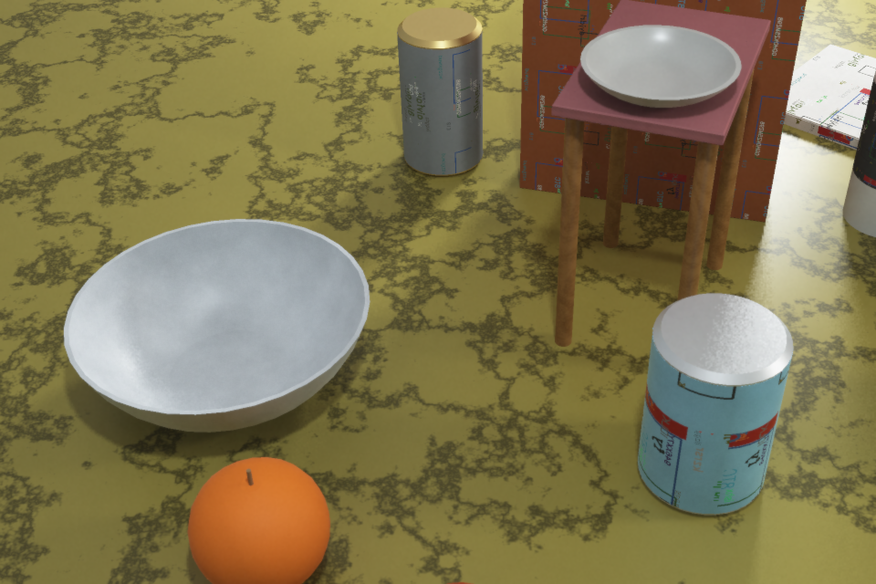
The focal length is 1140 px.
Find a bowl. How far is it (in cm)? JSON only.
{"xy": [218, 323], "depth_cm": 79.1}
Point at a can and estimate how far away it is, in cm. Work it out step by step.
Position in the image: (441, 90)
Edge pixels: (401, 92), (482, 92)
Span in pixels = 482 − 401 = 81 px
True span ≈ 6.4 cm
Distance from the camera = focal length × true span ÷ span in pixels = 1140 × 6.4 ÷ 81 = 90.1 cm
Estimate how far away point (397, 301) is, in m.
0.813
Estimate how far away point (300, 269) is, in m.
0.790
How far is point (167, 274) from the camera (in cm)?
78.8
